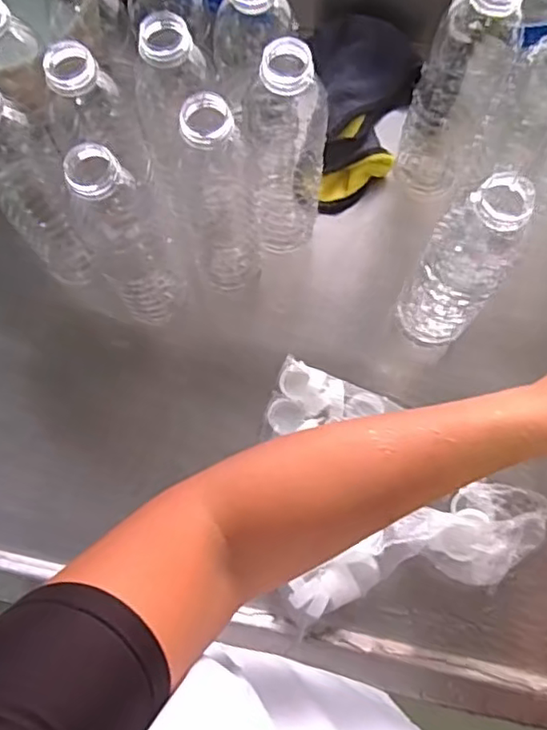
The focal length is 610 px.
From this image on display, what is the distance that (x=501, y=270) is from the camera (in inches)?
16.39

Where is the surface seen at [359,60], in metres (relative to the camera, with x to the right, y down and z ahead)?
(0.081, -0.285, 0.599)

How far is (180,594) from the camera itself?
25.7 centimetres

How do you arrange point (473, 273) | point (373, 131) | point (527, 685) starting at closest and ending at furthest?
1. point (473, 273)
2. point (527, 685)
3. point (373, 131)

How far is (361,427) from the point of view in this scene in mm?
348

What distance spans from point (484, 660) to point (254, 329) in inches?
13.26

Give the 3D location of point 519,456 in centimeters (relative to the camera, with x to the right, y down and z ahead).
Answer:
(14.1, 5.3, 35.2)

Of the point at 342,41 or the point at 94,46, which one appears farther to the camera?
the point at 342,41

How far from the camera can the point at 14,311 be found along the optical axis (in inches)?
21.99

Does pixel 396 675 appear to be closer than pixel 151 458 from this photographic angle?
Yes

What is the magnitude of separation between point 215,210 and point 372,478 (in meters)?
0.309

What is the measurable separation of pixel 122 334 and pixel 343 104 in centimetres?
29.7

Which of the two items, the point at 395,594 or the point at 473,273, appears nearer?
the point at 473,273

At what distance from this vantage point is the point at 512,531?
476mm

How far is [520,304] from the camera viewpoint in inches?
23.61

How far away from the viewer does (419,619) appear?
48.4 centimetres

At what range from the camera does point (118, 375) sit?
0.548 meters

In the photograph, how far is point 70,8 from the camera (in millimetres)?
438

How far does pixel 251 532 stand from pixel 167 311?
29.4cm

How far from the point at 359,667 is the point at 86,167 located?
0.415 meters

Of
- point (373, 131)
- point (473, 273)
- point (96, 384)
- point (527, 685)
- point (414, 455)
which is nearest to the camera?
point (414, 455)

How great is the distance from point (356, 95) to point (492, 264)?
266 millimetres

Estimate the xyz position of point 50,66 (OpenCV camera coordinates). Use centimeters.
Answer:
(-14.1, -18.8, 39.6)
